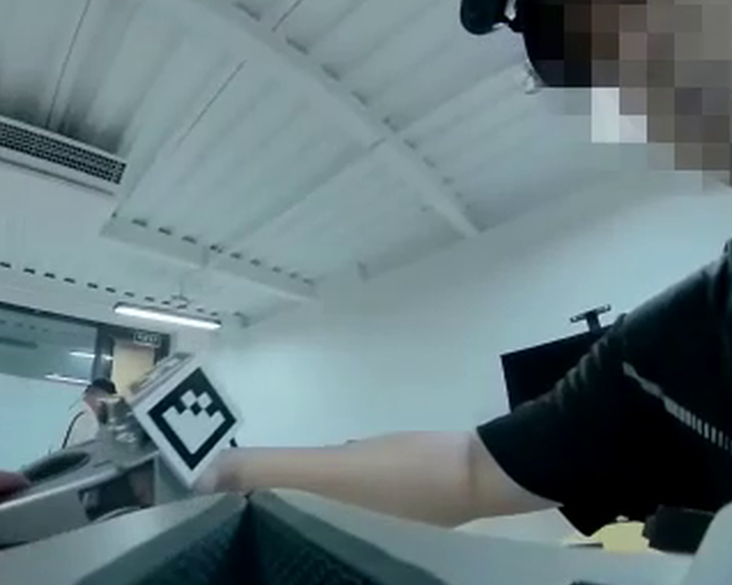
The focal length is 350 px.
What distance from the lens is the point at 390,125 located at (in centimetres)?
271.1

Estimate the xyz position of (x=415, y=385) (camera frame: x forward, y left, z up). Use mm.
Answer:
(4100, -598, -1071)

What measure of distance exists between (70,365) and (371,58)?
577.9 centimetres

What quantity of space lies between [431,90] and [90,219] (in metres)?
2.913

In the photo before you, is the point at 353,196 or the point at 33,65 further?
the point at 353,196

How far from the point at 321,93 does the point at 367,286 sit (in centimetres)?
308.9

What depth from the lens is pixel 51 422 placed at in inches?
144.44

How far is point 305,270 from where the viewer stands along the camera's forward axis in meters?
4.951

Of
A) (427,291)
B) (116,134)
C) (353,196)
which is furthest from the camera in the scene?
(427,291)

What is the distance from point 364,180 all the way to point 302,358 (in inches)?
116.48

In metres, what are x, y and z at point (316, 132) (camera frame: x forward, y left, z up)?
(2.639, 0.341, 1.270)

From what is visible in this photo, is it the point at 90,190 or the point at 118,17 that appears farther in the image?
the point at 90,190

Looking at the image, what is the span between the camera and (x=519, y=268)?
145.24 inches

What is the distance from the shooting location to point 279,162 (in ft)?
9.428

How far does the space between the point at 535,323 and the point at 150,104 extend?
12.576ft

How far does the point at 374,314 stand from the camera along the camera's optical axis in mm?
4679

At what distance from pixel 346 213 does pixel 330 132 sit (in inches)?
46.29

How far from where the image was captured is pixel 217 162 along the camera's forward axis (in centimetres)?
268.1

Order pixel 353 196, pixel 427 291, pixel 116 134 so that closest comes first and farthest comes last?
pixel 116 134
pixel 353 196
pixel 427 291

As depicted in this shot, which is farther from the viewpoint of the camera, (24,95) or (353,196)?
(353,196)

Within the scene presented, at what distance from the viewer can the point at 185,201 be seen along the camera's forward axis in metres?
3.047

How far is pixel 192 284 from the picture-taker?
186.19 inches

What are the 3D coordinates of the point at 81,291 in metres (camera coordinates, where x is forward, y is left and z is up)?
(4.150, 4.280, 0.060)
